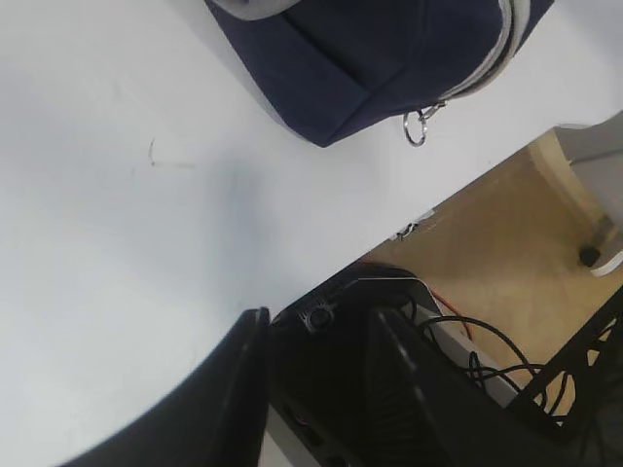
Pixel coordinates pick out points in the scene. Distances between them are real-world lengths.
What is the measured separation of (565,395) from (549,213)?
34.45 inches

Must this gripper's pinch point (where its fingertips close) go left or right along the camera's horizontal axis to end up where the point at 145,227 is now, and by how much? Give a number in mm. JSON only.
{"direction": "left", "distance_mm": 119}

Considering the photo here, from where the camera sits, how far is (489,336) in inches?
49.49

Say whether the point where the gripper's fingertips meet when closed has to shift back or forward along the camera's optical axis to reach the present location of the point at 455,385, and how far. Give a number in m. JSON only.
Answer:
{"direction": "back", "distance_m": 0.038}

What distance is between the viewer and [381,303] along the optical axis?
1.013 meters

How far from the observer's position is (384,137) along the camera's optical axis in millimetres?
398

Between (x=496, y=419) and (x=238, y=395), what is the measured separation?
0.040 meters

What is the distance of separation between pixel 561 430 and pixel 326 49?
1.708 feet

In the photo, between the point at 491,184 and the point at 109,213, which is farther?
the point at 491,184

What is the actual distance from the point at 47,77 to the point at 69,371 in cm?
19.9

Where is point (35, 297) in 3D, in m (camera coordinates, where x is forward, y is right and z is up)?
(0.317, -0.181, -0.052)

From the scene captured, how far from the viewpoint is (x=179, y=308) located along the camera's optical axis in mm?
342

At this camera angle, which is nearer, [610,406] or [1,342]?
[1,342]

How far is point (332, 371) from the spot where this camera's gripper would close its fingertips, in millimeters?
748

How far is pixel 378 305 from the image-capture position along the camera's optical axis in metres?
1.006

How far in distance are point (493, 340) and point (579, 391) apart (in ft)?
2.460

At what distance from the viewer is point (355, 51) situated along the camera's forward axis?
24.8 cm

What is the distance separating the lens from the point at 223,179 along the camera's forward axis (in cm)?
35.7

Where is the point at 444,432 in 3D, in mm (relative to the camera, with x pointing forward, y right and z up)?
(68, 19, -30)

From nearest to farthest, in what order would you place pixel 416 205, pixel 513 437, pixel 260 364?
pixel 513 437 < pixel 260 364 < pixel 416 205

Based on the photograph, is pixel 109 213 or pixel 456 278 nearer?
pixel 109 213

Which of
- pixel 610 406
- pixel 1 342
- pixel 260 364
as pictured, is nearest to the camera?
pixel 260 364

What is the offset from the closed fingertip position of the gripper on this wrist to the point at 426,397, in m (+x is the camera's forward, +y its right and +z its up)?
(-0.042, 0.016, 0.003)

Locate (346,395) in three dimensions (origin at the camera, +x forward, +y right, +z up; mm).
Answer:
(770, 55, -285)

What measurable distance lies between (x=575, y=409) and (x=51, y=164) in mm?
572

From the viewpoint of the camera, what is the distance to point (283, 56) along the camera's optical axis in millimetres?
292

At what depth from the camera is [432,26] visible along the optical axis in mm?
210
